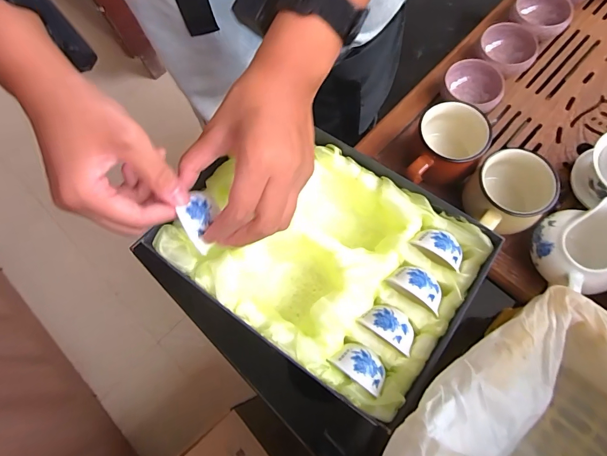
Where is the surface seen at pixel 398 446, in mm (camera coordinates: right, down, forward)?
(62, 141, 242)

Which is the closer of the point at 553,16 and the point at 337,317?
the point at 337,317

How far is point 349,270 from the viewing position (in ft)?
1.039

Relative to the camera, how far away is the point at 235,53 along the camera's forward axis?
0.439 meters

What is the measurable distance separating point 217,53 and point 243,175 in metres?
0.265

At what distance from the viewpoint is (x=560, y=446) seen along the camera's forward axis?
31.7cm

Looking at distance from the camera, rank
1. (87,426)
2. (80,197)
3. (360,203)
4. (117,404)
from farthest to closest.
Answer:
(117,404) > (87,426) > (360,203) > (80,197)

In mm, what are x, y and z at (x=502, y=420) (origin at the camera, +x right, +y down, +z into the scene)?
(128, 123, 239)

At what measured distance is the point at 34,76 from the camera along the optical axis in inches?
9.13

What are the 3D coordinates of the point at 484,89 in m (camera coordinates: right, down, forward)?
(0.209, -0.160, 0.430)

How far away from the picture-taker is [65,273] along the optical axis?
1.303 metres

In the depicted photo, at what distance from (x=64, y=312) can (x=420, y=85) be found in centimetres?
134.0

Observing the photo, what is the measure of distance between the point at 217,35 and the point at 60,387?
82.3 centimetres

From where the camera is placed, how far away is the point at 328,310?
1.002 feet

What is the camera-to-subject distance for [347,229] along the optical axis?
40.5 centimetres

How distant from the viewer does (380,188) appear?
33.4cm

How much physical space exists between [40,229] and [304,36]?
1417 mm

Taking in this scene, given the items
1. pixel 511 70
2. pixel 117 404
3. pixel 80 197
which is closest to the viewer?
pixel 80 197

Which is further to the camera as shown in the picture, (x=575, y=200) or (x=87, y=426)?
(x=87, y=426)

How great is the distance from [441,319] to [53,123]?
1.012 ft

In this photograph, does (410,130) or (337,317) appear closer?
(337,317)

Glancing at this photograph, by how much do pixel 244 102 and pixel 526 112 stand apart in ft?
1.158

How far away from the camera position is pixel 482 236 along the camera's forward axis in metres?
0.312
